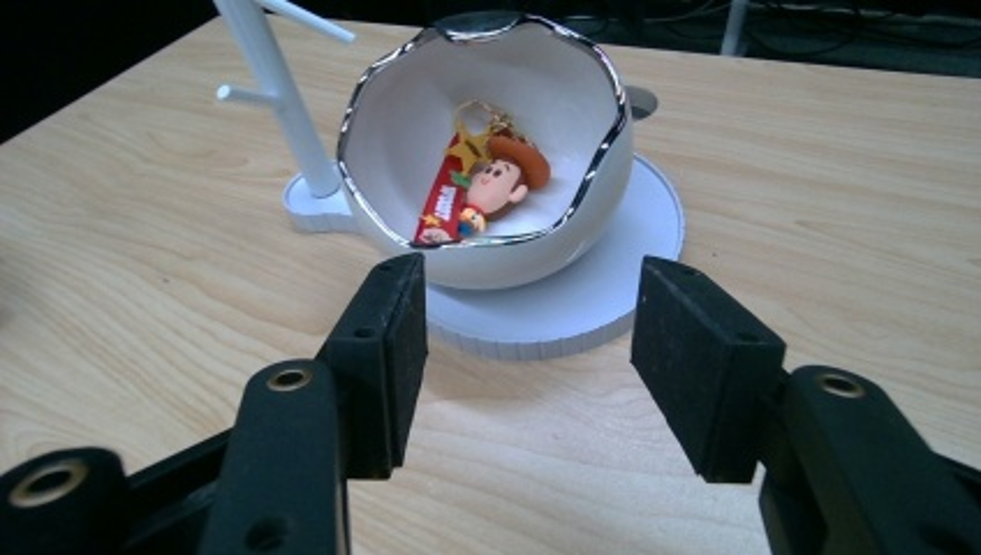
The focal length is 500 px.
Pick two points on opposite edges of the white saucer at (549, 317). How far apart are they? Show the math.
Actual size ≈ 14.1 cm
Edges: (463, 350), (682, 211)
Apparent size = √((682 - 463)² + (350 - 211)²) = 259 px
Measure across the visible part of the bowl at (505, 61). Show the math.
Actual size ≈ 12.9 cm
Edges: (338, 151), (632, 151)
Apparent size = 632 - 338 = 294 px
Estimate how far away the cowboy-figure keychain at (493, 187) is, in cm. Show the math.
Actual size ≈ 4.8 cm
Edges: (441, 170), (524, 198)
Apparent size = √((524 - 441)² + (198 - 170)²) = 88 px
Distance = focal length · actual size / apparent size = 500 · 4.8 / 88 = 27.3 cm
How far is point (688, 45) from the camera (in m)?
1.626
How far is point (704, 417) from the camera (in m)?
0.079
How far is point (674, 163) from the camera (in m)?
0.320
